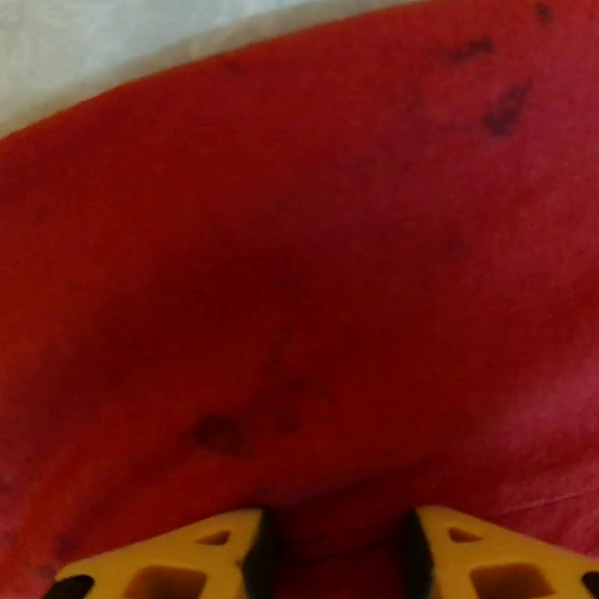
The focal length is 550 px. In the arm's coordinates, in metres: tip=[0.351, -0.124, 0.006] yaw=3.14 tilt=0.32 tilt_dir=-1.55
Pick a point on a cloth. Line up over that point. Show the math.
Cloth: at (510, 257)
Spot straight below the gripper: (293, 497)
Offset right in the picture ~ 0.034 m
Offset up in the picture ~ 0.045 m
Picture right, in the arm's axes = (cos(yaw), sin(yaw)) = (cos(3.14), sin(3.14)) = (-1.000, 0.002)
Picture up, in the arm's axes = (-sin(yaw), cos(yaw)) = (-0.002, -1.000)
Move = offset right * picture right + offset up * picture up = 0.034 * (-1.000, 0.002) + 0.045 * (-0.002, -1.000) = (-0.034, -0.045) m
Target = tip + move = (0.351, -0.124) + (-0.034, -0.045) = (0.317, -0.169) m
Length of the move = sqrt((-0.034)**2 + (-0.045)**2) = 0.056 m
Lined up before moving (within 0.02 m)? 0.056 >= 0.02, so no
